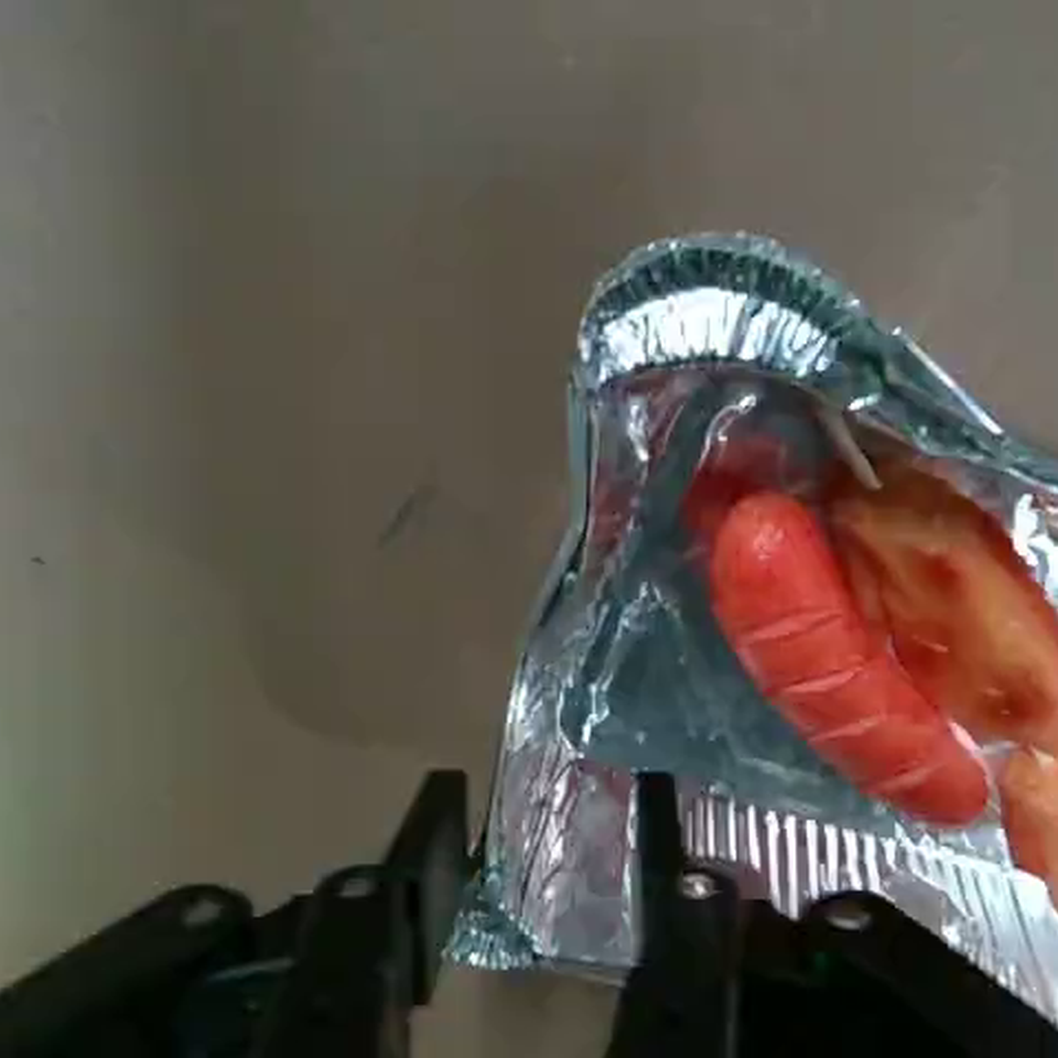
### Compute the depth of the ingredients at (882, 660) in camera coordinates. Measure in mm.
181 millimetres.

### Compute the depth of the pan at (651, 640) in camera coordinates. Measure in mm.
183 millimetres.

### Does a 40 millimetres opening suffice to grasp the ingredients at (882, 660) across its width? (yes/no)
Yes.

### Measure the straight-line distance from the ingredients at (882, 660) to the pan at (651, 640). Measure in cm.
4.9 centimetres.

